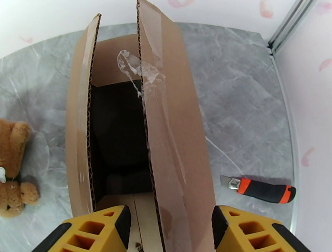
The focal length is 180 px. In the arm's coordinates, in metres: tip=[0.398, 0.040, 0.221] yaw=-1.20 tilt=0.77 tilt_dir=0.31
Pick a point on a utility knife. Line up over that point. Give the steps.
Utility knife: at (259, 190)
Where the gripper would land: (174, 212)
Gap right in the image ~ 0.174 m
Gap up in the image ~ -0.016 m (measured in the arm's xy plane; from this camera angle, the point appears above the landing spot)
Image right, in the arm's axes = (cos(yaw), sin(yaw)) = (cos(-1.20), sin(-1.20)) = (0.362, -0.932)
Image up, in the arm's axes = (-sin(yaw), cos(yaw)) = (0.932, 0.362)
Move = gap right * image right + gap up * image up = 0.174 * (0.362, -0.932) + (-0.016) * (0.932, 0.362) = (0.048, -0.168) m
Goal = tip + move = (0.398, 0.040) + (0.048, -0.168) = (0.446, -0.128) m
Distance to move = sqrt(0.048**2 + (-0.168)**2) = 0.175 m
Lined up before the move (within 0.02 m)? 0.175 >= 0.02, so no
